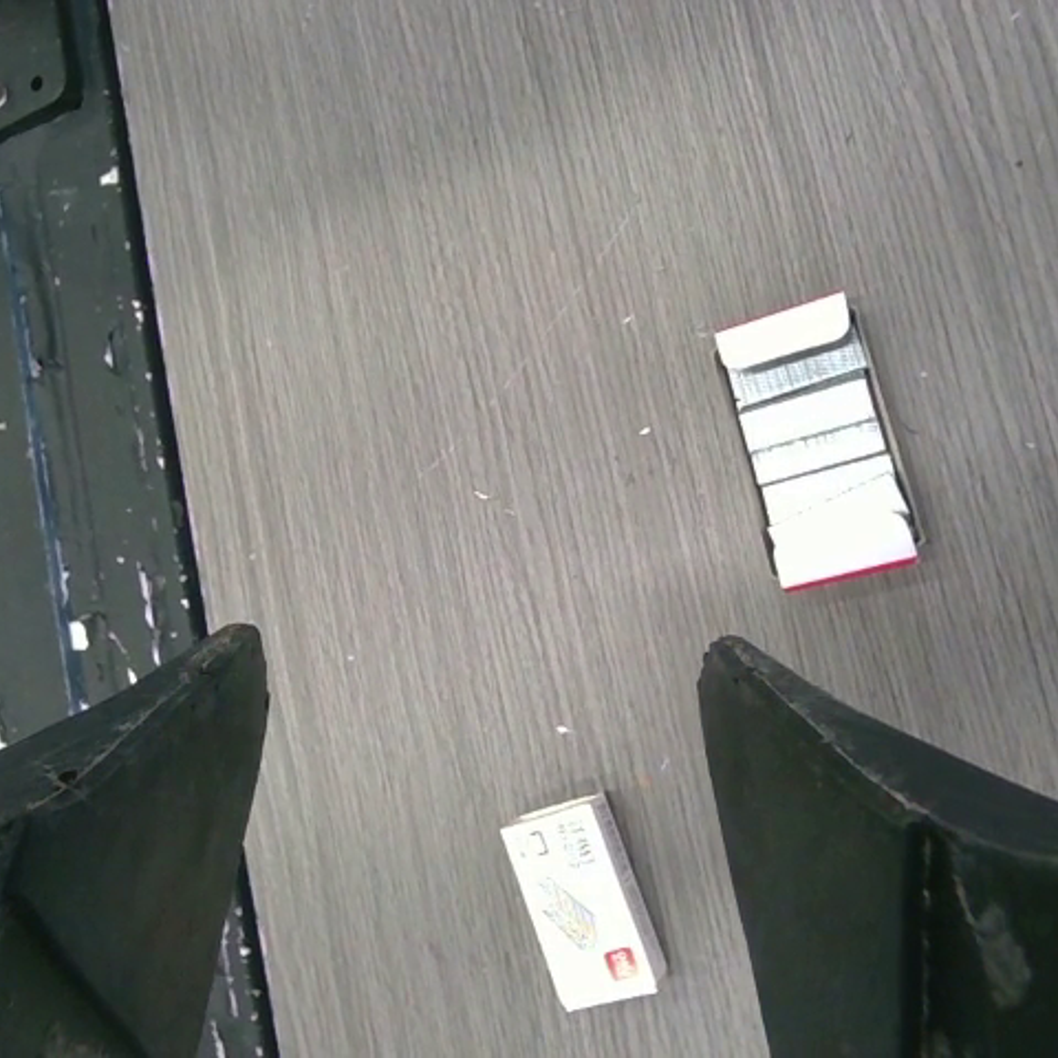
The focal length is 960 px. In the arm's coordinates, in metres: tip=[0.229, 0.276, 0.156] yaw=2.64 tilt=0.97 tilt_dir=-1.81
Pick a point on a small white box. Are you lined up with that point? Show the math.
Small white box: at (598, 942)
Where the gripper would land if lowered vertically: (657, 626)
Offset right in the picture ≈ -0.015 m
Offset up in the picture ≈ -0.091 m
Picture right, in the arm's axes = (cos(yaw), sin(yaw)) = (cos(2.64), sin(2.64)) = (-0.877, 0.481)
Picture up, in the arm's axes = (-sin(yaw), cos(yaw)) = (-0.481, -0.877)
Move = offset right · picture right + offset up · picture up = -0.015 · (-0.877, 0.481) + (-0.091) · (-0.481, -0.877) = (0.057, 0.073) m
New position = tip + move = (0.229, 0.276) + (0.057, 0.073) = (0.286, 0.349) m
Distance to move = √(0.057² + 0.073²) = 0.093 m
Lined up (within 0.02 m)? 0.093 ≥ 0.02, so no
